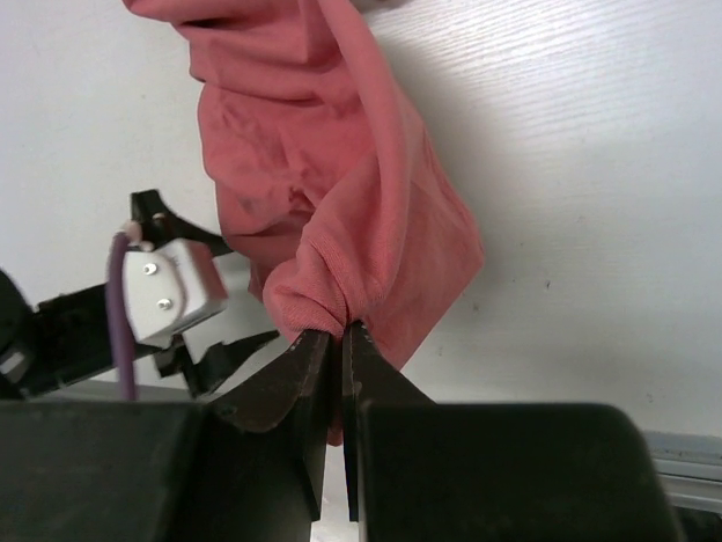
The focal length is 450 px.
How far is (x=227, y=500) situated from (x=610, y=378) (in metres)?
0.31

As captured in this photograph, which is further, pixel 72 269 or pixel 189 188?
pixel 72 269

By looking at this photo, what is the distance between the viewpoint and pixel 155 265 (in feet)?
0.72

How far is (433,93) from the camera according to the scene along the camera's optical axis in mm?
299

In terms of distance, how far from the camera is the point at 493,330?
1.060ft

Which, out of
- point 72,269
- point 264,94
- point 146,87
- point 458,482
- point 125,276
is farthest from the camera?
point 72,269

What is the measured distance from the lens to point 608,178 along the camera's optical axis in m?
0.27

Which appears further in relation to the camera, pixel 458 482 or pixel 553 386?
pixel 553 386

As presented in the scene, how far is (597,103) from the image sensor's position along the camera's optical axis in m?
0.26

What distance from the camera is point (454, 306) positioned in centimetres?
33.2

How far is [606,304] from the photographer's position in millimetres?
286

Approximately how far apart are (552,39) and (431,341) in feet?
0.69

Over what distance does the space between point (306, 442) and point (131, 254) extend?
186mm

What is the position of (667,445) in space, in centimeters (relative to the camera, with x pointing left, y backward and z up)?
(-19.5, -28.4, -11.1)

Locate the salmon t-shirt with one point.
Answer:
[324, 189]

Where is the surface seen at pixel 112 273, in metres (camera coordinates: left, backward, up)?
(0.127, -0.230, -0.002)

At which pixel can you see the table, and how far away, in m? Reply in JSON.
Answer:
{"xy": [567, 167], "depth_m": 0.276}

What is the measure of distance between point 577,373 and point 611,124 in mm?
158

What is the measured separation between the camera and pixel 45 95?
491 mm
